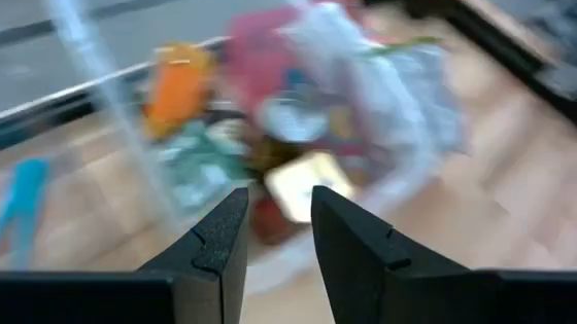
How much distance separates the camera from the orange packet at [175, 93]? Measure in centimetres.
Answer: It's 29.8 centimetres away.
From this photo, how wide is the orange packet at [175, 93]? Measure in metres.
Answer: Around 0.056 metres, I'd say.
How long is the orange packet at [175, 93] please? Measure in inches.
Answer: Somewhere around 3.4 inches.
